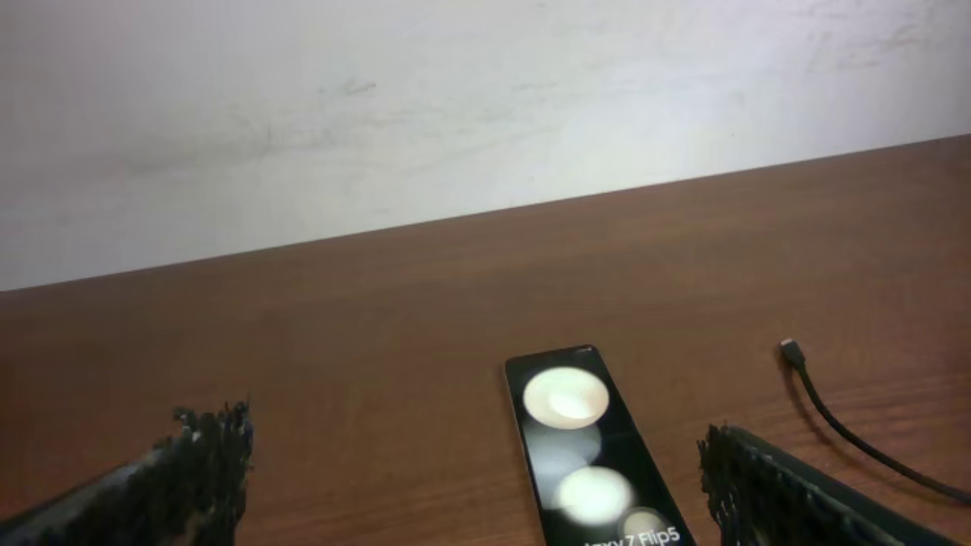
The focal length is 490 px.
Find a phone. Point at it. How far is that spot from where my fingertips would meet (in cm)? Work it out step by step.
Where the fingertips would meet: pixel (481, 448), depth ≈ 9.5 cm
Phone: pixel (604, 502), depth ≈ 26.0 cm
Forward = object depth - fingertip depth = 26.0 - 9.5 = 16.5 cm
Right of the fingertips ≈ 6.4 cm
Down from the fingertips ≈ 8.8 cm
Distance = sqrt(forward^2 + right^2 + down^2) = sqrt(16.5^2 + 6.4^2 + 8.8^2) = 19.8 cm
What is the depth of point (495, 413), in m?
0.33
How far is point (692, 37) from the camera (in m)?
0.56
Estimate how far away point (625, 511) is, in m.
0.25
